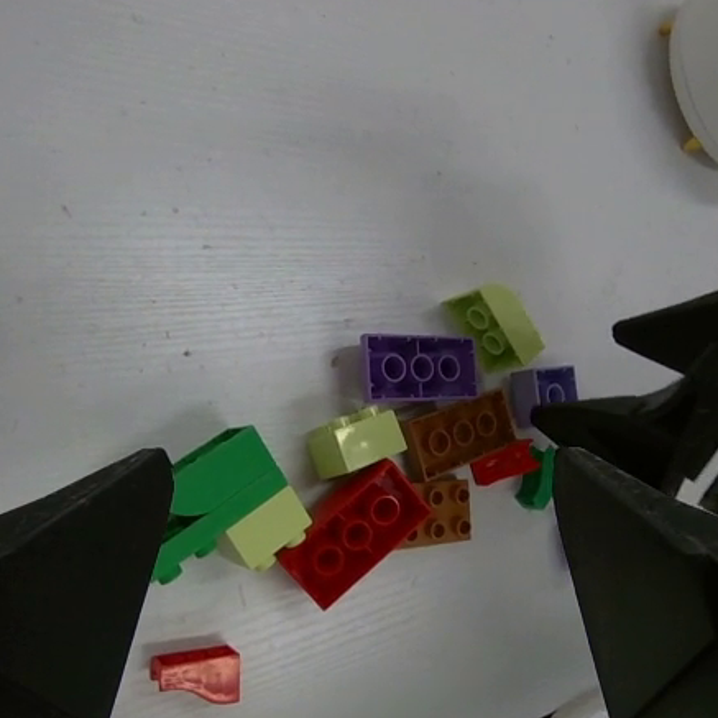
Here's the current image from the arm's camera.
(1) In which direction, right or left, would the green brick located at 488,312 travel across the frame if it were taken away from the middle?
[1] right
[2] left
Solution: [1]
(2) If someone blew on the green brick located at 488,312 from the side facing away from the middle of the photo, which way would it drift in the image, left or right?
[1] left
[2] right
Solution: [1]
